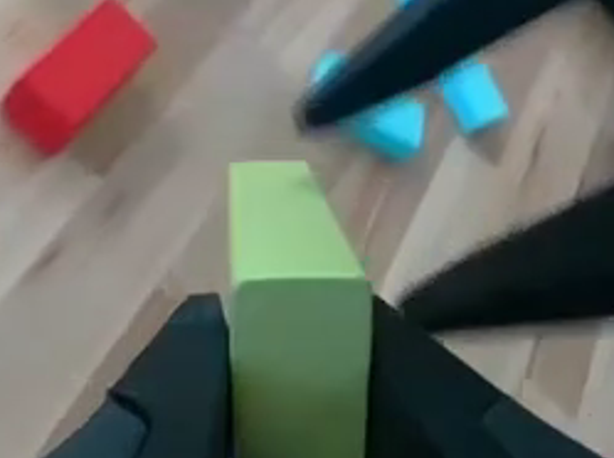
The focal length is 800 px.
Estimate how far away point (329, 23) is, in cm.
41.7
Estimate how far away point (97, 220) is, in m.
0.31
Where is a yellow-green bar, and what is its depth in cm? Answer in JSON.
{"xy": [297, 341], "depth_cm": 8.5}
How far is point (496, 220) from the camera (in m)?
0.43
